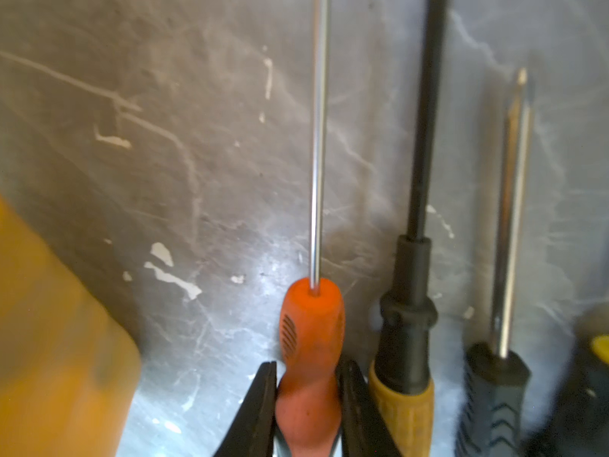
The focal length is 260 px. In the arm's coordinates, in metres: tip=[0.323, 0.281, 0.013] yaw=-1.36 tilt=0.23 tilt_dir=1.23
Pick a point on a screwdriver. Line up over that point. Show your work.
Screwdriver: at (496, 372)
Spot straight below the gripper: (300, 375)
Error right in the image ≈ 0.059 m
Error up in the image ≈ 0.017 m
Image right, in the arm's axes = (cos(yaw), sin(yaw)) = (cos(-1.36), sin(-1.36)) = (0.209, -0.978)
Image up, in the arm's axes = (-sin(yaw), cos(yaw)) = (0.978, 0.209)
Move = error right · image right + error up · image up = 0.059 · (0.209, -0.978) + 0.017 · (0.978, 0.209) = (0.029, -0.054) m
New position = tip + move = (0.323, 0.281) + (0.029, -0.054) = (0.352, 0.227) m
Length of the move = √(0.029² + (-0.054)²) = 0.061 m
Lined up already (within 0.02 m)? 0.061 ≥ 0.02, so no
